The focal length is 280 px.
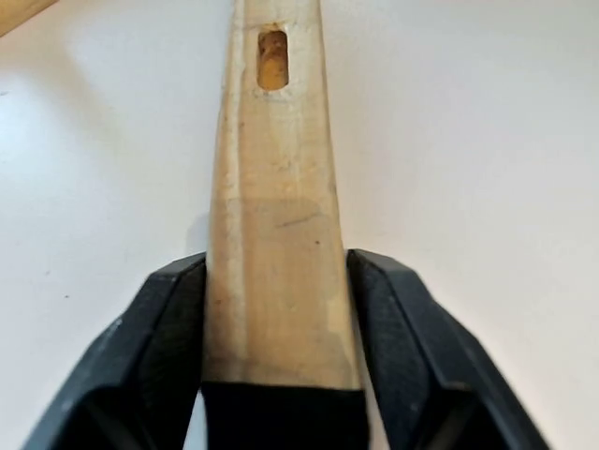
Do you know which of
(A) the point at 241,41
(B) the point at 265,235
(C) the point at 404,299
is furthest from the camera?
(A) the point at 241,41

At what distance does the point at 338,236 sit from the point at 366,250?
1.6 centimetres

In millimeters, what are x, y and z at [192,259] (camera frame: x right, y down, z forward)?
(-31, 6, 86)

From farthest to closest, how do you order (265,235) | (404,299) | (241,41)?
(241,41) → (265,235) → (404,299)

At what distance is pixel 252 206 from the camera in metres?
0.09

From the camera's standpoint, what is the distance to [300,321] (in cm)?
7.5

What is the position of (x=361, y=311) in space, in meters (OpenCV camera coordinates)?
(0.020, 0.021, 0.084)

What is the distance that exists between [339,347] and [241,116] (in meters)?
0.08

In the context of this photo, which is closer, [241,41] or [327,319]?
[327,319]

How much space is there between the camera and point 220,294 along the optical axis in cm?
7.9

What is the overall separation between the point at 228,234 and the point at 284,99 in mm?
54

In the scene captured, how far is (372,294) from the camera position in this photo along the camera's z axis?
3.00 inches

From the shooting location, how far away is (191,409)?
72 mm

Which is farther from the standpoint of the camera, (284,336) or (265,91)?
(265,91)

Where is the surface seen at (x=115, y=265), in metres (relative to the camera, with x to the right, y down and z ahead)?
(-0.068, 0.009, 0.108)

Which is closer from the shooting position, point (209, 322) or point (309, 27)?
point (209, 322)

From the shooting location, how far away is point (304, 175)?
9.1cm

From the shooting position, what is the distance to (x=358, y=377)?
73mm

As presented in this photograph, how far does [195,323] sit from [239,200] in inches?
1.51

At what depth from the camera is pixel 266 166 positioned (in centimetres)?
9.3

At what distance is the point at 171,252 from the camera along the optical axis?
4.30 inches

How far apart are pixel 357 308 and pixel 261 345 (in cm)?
3.1

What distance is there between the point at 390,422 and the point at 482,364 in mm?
24
